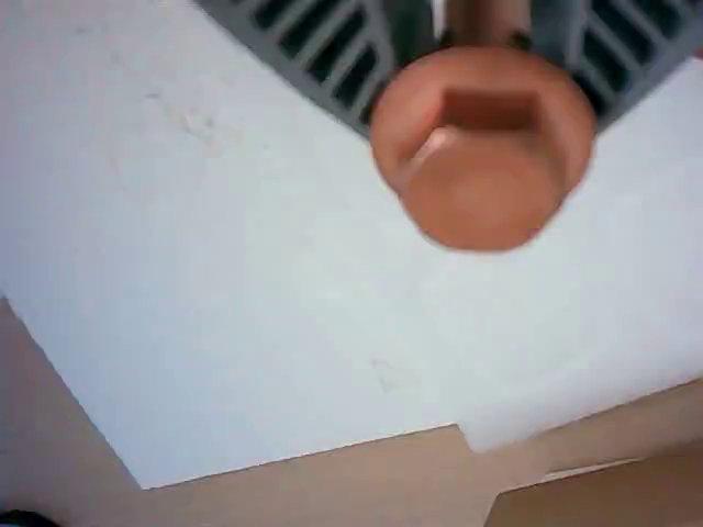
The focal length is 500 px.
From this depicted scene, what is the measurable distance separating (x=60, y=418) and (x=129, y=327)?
5.2cm

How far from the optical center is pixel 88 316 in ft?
0.85

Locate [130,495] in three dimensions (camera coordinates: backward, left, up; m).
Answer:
(-0.232, 0.097, -0.111)

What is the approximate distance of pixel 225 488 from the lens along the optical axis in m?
0.25

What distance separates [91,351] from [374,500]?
0.17m

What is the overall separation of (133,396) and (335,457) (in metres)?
0.11

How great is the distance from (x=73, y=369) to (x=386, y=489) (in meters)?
0.17

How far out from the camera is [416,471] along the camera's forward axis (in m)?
0.28

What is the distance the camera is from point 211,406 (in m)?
0.26

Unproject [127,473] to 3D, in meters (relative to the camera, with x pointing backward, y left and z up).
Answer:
(-0.236, 0.100, -0.102)

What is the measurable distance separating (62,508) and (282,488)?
3.95 inches

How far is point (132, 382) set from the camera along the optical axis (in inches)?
9.93

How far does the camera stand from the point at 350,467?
27.1cm

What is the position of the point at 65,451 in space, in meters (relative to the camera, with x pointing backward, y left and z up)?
(-0.231, 0.126, -0.090)

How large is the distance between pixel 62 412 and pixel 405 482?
18.0 cm

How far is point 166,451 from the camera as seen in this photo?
24.5 cm

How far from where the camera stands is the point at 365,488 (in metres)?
0.27

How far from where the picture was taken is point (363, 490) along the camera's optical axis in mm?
268
